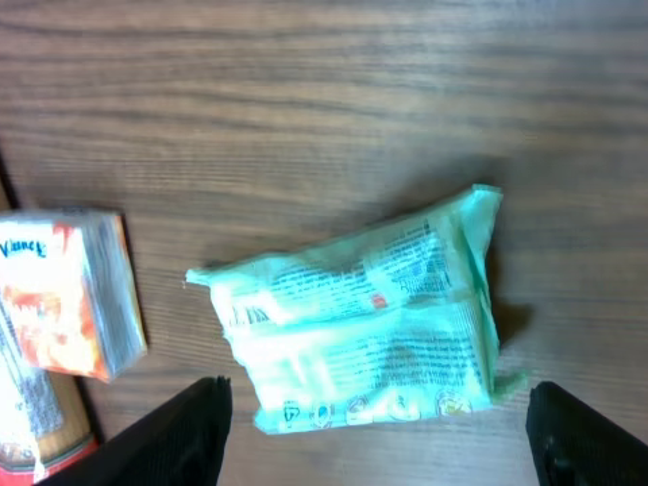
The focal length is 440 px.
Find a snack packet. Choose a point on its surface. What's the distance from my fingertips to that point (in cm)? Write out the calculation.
Where the fingertips would meet: at (380, 402), depth ≈ 9.5 cm
Snack packet: at (56, 251), depth ≈ 17.7 cm
Forward = object depth - fingertip depth = 17.7 - 9.5 = 8.2 cm
Right of the fingertips ≈ -13.3 cm
Down from the fingertips ≈ -3.1 cm
Straight-line distance = √(forward² + right² + down²) = √(8.2² + (-13.3)² + (-3.1)²) = 15.9 cm
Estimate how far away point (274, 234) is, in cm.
18.0
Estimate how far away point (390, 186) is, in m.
0.161
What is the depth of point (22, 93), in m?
0.188
